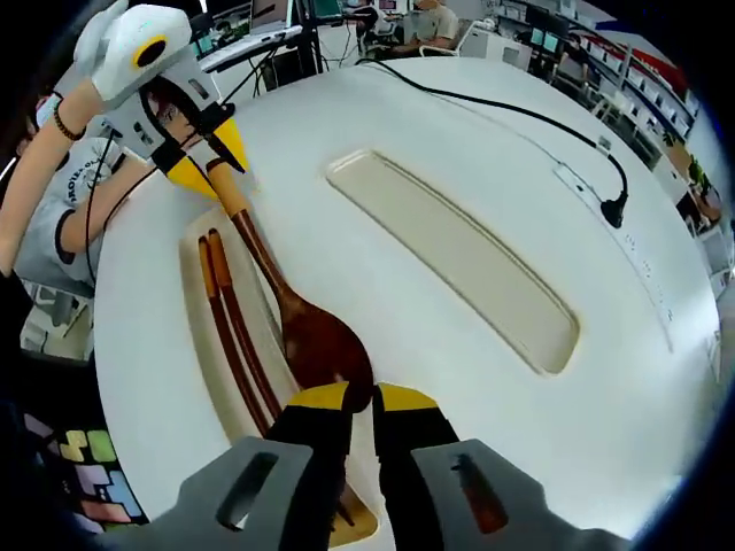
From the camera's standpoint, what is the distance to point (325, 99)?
0.28m

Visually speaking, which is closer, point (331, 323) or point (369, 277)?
point (331, 323)

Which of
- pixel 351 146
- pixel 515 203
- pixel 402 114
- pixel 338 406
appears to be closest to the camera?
pixel 338 406

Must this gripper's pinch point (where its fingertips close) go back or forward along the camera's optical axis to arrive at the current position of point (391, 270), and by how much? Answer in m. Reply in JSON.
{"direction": "forward", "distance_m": 0.027}

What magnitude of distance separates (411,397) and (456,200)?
5.92 inches

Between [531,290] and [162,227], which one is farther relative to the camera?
[162,227]

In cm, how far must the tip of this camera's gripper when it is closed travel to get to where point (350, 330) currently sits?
3.2

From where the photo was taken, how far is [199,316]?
0.14 metres

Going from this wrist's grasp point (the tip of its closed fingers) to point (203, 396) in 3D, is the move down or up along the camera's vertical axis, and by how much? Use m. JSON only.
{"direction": "down", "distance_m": 0.027}

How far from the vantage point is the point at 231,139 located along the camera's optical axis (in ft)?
0.49

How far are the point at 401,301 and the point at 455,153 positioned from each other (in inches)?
6.55

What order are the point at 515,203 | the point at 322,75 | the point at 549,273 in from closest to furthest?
the point at 549,273, the point at 515,203, the point at 322,75

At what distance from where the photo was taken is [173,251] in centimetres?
17.7

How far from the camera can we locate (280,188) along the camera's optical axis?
0.20m

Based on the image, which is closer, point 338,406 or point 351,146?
point 338,406

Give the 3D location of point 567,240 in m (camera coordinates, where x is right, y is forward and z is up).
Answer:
(0.181, 0.156, 0.031)

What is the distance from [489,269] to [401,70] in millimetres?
445

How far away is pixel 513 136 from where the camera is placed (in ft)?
0.75

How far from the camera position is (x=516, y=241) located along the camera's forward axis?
15.9 cm

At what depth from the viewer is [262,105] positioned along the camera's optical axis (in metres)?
0.31

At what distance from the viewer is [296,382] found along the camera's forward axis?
0.12 meters

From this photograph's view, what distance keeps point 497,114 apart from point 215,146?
0.36 metres

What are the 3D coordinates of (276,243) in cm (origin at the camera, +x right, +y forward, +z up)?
(-6.6, 17.0, 2.3)

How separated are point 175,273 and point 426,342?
0.688 feet

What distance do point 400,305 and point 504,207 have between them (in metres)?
0.13

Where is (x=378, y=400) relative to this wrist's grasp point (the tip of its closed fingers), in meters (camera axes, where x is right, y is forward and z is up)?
(-0.005, -0.036, 0.003)

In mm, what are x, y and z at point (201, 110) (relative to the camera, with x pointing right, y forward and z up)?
(-126, 122, 128)
